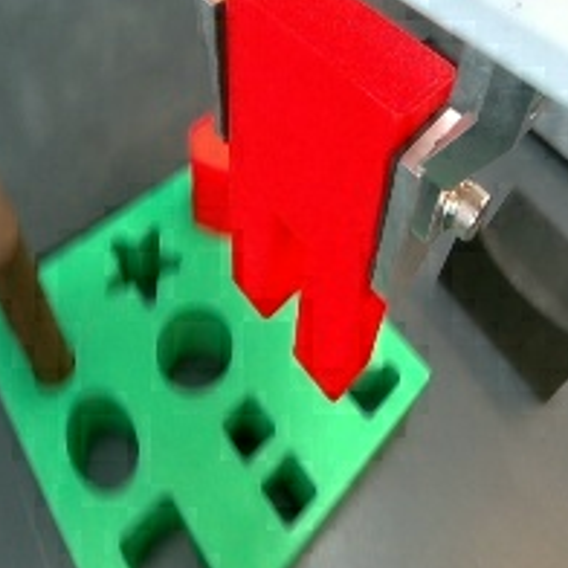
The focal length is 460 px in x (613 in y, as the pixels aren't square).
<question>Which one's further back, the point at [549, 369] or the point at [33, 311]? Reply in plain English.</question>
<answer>The more distant is the point at [549, 369].</answer>
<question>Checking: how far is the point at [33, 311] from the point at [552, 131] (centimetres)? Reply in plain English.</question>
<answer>Approximately 54.8 cm.</answer>
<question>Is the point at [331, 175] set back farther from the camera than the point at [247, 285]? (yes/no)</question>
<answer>no</answer>
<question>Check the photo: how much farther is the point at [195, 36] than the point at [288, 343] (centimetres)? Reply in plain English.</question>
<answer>Roughly 11.7 cm farther from the camera.</answer>
